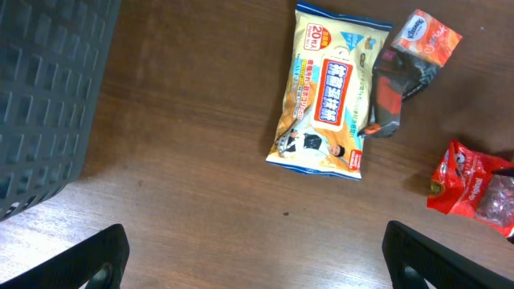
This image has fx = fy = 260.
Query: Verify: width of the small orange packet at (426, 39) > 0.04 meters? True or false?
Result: true
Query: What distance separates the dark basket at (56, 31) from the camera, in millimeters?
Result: around 245 millimeters
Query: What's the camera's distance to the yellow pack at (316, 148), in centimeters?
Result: around 35.0 centimeters
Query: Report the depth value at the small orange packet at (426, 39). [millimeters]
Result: around 357 millimeters
